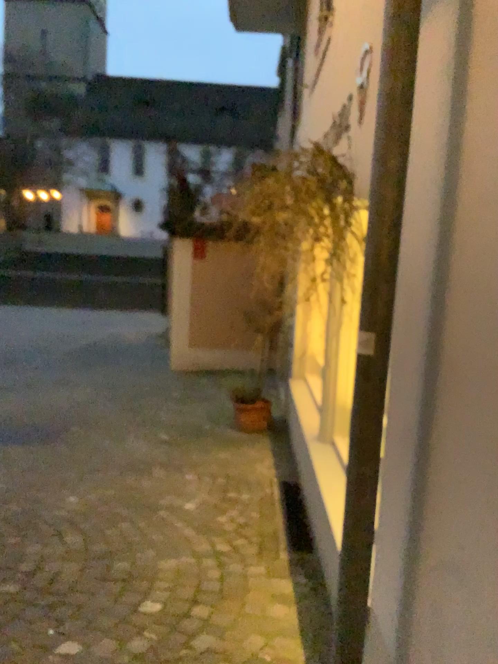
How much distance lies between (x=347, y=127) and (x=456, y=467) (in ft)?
7.21

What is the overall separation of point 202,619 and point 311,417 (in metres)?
1.26

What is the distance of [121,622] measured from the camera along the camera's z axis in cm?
231

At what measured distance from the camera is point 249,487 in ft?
12.3

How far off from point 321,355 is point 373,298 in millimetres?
1775

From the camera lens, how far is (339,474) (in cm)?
265

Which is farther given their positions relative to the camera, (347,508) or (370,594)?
(370,594)

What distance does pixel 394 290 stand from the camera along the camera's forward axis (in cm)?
143

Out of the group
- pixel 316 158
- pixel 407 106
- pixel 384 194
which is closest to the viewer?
pixel 384 194

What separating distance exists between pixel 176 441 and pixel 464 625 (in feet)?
13.4

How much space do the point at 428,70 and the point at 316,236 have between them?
0.71m

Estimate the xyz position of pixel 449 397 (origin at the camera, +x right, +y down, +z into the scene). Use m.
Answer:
(0.39, 0.14, 1.10)

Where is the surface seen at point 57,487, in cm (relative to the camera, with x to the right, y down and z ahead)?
(-132, 112, 387)

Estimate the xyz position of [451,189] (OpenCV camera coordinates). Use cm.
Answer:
(43, -29, 119)

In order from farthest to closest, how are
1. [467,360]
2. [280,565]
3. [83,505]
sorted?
[83,505] > [280,565] > [467,360]

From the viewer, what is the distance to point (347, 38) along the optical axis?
2852 millimetres

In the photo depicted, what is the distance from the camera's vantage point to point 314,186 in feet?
6.84

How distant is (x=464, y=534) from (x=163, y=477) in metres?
3.27

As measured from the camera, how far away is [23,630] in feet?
7.37

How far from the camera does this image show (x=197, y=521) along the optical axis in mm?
3236

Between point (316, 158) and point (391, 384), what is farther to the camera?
point (316, 158)

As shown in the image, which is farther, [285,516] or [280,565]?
[285,516]

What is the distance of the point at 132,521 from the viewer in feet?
10.7
